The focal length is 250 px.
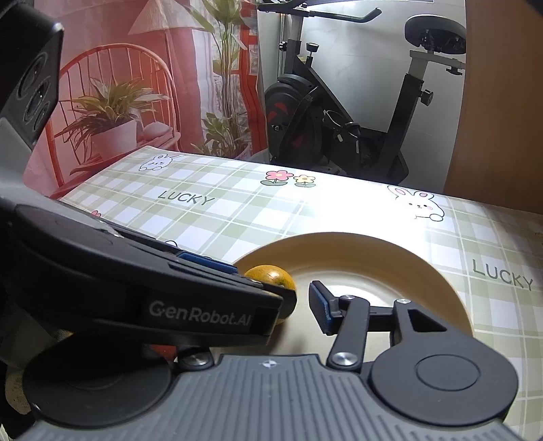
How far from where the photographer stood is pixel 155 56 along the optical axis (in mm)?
565

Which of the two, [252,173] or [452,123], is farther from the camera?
[452,123]

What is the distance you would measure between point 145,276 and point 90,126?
0.70 m

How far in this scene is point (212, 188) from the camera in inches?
13.87

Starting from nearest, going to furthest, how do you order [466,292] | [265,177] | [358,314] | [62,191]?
[358,314], [466,292], [265,177], [62,191]

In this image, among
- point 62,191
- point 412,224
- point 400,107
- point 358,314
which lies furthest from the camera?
point 400,107

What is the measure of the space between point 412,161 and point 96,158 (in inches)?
49.54

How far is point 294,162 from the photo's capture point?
1.24 meters

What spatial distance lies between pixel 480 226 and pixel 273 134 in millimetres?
1134

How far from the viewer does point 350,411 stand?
0.126 ft

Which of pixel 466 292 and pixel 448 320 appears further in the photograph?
pixel 466 292

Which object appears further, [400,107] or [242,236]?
[400,107]

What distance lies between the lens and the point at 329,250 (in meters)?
0.21

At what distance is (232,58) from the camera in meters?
0.84

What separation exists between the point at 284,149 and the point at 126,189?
0.98 metres

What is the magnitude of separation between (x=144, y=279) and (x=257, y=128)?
115.3 cm

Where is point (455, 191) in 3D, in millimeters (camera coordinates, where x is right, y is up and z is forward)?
(368, 65, 402)

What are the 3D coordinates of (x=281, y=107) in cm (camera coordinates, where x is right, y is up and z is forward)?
(5.8, 56.5, 113.9)

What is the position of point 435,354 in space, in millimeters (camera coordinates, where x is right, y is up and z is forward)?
(44, -35, 50)

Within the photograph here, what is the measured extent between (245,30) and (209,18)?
22.6 cm

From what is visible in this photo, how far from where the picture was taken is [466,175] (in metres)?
0.37

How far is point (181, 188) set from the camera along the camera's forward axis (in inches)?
14.22

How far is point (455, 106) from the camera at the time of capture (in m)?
0.77
